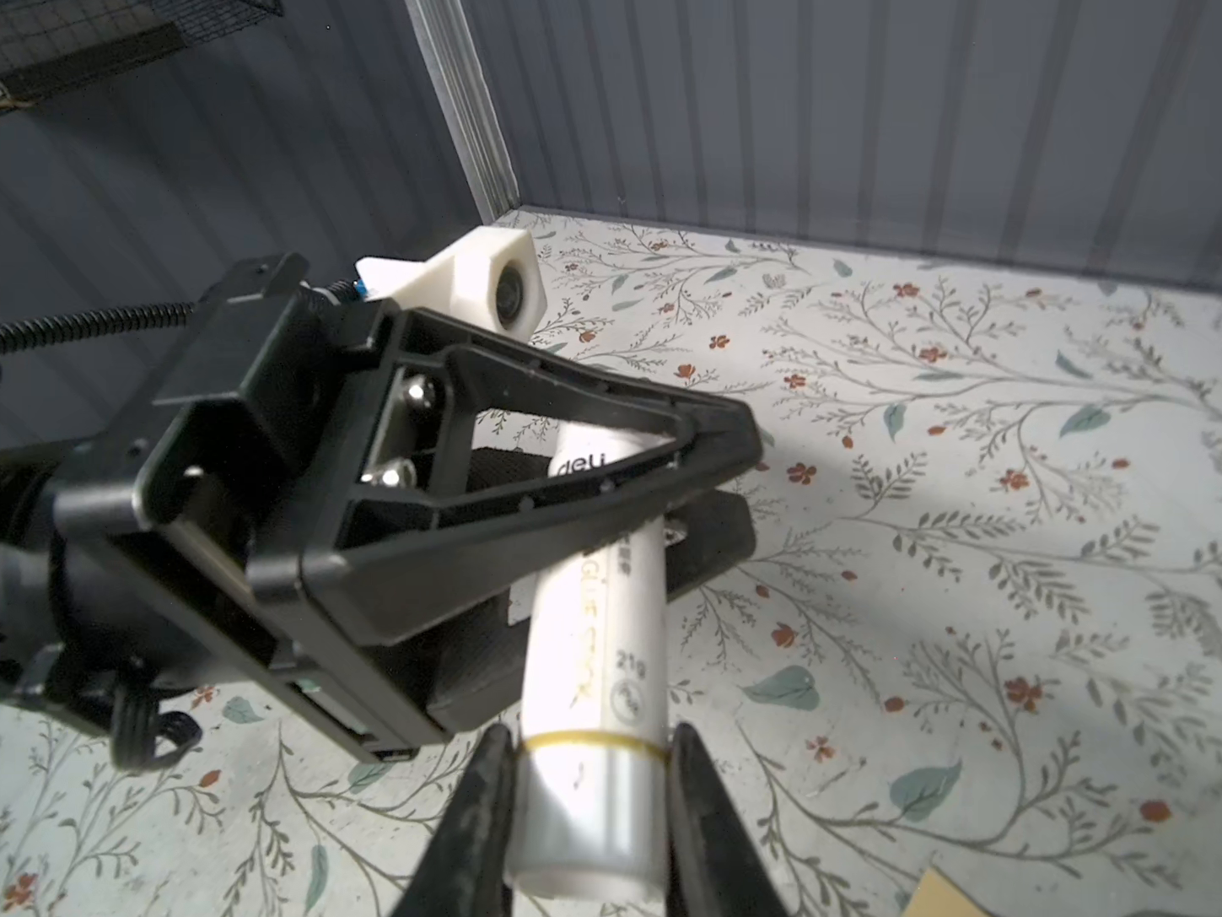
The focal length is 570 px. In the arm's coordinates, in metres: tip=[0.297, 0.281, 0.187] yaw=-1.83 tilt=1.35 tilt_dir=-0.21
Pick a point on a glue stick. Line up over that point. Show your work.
Glue stick: pixel (593, 639)
Where the gripper would land: (586, 755)
Gap right in the picture ≈ 0.006 m
Gap up in the picture ≈ 0.010 m
Picture right, in the arm's axes = (cos(yaw), sin(yaw)) = (cos(-1.83), sin(-1.83)) = (-0.256, -0.967)
Picture up, in the arm's axes = (-sin(yaw), cos(yaw)) = (0.967, -0.256)
Move = gap right * picture right + gap up * picture up = 0.006 * (-0.256, -0.967) + 0.010 * (0.967, -0.256) = (0.008, -0.008) m
Target = tip + move = (0.297, 0.281) + (0.008, -0.008) = (0.305, 0.273) m
Distance to move = sqrt(0.008^2 + (-0.008)^2) = 0.011 m
Already lined up (within 0.02 m)? 0.011 < 0.02, so yes
